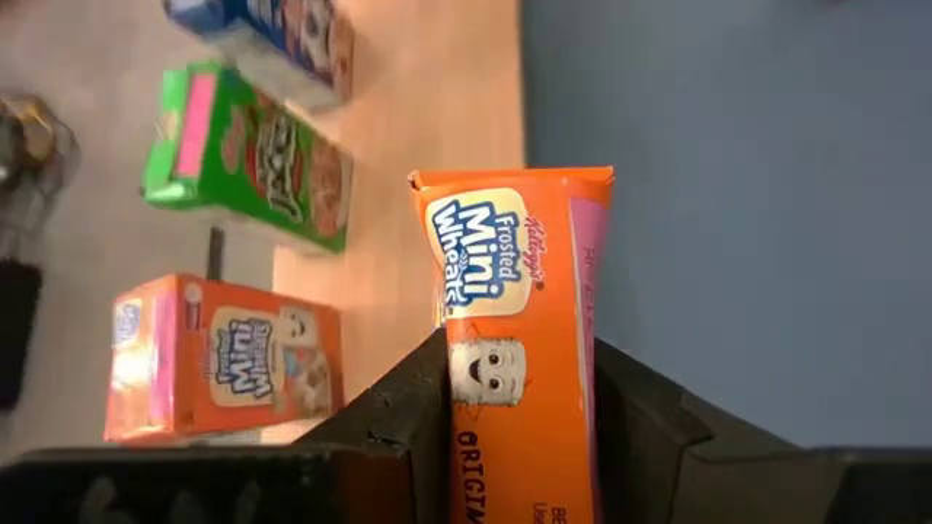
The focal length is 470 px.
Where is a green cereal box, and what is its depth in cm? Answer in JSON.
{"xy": [241, 162], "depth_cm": 24.7}
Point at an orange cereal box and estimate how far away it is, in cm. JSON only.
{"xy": [227, 348], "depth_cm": 23.4}
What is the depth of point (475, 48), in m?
0.328
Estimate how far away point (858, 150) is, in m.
0.266
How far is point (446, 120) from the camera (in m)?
0.323
